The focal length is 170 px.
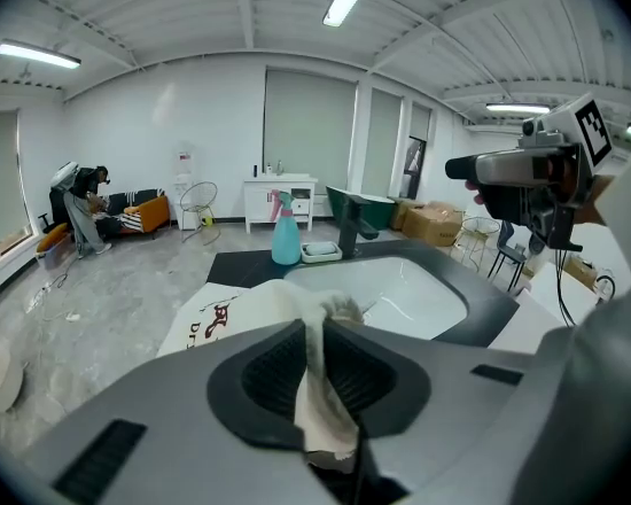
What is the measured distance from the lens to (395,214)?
2.781 meters

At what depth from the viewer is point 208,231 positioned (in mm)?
2275

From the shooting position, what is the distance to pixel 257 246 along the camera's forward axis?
203.2cm

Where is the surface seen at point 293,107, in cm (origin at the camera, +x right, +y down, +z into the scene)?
(-33.2, -223.9, 213.4)

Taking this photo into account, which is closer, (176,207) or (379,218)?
(176,207)

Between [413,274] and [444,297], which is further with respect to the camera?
[413,274]

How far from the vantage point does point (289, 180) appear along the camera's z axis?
214.7 centimetres

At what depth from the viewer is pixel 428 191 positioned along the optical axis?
329.4cm

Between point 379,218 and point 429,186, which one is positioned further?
point 429,186

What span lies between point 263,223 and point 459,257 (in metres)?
3.153

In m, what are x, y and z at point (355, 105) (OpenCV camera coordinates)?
(0.703, -2.495, 2.319)

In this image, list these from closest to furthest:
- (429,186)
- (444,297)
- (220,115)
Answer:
(444,297) < (220,115) < (429,186)

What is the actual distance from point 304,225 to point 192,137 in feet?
7.276

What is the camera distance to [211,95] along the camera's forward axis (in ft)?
5.449

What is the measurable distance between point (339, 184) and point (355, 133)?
0.932 metres

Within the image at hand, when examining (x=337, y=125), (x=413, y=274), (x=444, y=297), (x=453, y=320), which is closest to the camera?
(x=453, y=320)

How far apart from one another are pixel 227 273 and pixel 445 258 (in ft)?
2.353

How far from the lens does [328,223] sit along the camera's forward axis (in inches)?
114.96

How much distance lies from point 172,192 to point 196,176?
49.6 centimetres

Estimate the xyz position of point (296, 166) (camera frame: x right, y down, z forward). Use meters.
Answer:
(-0.305, -1.396, 2.605)

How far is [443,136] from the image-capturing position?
2.750 m

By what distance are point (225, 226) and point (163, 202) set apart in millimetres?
1091

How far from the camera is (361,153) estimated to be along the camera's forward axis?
2677 millimetres
